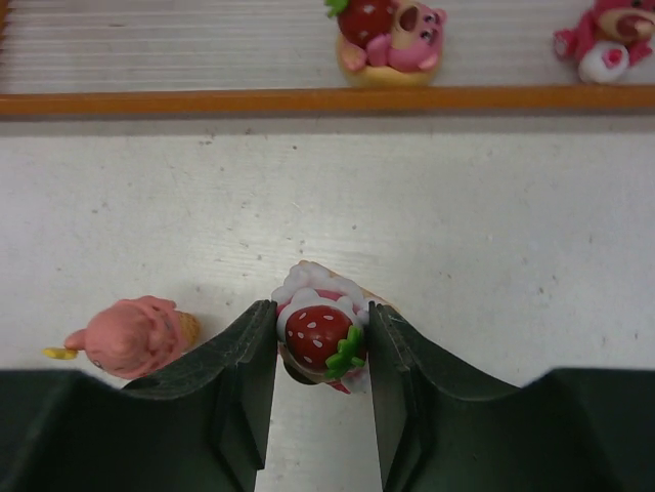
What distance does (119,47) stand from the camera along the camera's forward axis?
0.880 ft

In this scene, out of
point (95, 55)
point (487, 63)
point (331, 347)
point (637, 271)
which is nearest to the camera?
point (331, 347)

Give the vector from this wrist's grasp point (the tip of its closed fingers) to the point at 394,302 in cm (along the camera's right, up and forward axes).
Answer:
(4.1, -1.3, 7.0)

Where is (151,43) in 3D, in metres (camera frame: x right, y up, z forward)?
(-0.116, 0.134, 0.266)

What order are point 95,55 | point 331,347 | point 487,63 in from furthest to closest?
point 95,55
point 487,63
point 331,347

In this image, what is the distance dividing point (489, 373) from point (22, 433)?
0.215 meters

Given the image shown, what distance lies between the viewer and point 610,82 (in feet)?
0.709

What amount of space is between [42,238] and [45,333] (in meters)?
0.058

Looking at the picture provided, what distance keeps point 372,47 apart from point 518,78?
0.095 metres

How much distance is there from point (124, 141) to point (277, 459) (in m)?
0.209

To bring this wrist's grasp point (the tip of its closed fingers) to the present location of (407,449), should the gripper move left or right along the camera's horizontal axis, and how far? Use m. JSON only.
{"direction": "right", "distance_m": 0.018}

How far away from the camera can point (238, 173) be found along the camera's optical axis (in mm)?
242

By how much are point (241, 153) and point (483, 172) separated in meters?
0.143

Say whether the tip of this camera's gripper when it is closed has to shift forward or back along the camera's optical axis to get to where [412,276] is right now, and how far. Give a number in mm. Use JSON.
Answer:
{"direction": "forward", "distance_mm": 72}

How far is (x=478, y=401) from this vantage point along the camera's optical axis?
0.041 meters

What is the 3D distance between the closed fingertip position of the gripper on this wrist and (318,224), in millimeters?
88

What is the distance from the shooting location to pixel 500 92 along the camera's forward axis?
0.210 meters

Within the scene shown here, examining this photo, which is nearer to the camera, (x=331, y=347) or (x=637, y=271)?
(x=331, y=347)

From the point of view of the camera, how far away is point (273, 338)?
127mm

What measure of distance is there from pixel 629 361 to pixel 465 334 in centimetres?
8.3

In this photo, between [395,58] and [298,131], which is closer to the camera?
[395,58]

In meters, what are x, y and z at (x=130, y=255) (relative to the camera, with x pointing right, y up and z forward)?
(-0.116, -0.007, 0.238)

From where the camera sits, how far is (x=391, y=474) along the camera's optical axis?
0.093m

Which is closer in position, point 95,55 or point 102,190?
point 102,190

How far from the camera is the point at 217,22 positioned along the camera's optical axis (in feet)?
0.871

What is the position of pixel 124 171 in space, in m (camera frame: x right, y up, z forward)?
(-0.125, 0.045, 0.249)

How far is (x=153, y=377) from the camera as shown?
77 millimetres
